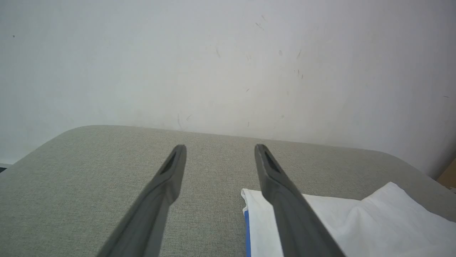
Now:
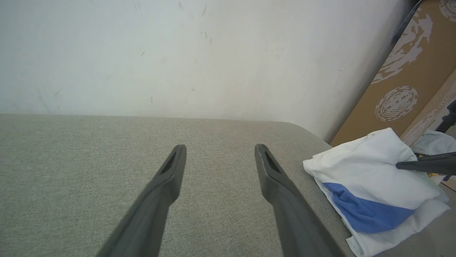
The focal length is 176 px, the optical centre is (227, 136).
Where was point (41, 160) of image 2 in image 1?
[197, 159]
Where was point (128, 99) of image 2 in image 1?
[231, 123]
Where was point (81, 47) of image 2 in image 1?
[208, 87]
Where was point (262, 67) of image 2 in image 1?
[350, 96]
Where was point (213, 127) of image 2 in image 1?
[303, 149]
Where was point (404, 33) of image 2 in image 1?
out of view
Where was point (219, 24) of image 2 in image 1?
[310, 62]
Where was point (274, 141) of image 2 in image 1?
[364, 167]
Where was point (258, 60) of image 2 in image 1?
[345, 90]
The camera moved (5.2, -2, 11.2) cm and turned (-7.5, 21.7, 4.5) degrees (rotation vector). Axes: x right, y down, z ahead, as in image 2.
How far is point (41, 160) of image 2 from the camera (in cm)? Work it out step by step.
In image 1: (197, 159)
Lens distortion: too large to triangulate
Depth by eye ≈ 22.9 cm
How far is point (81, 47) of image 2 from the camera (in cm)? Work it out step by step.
In image 1: (208, 87)
Lens distortion: too large to triangulate
Depth by eye ≈ 40.8 cm
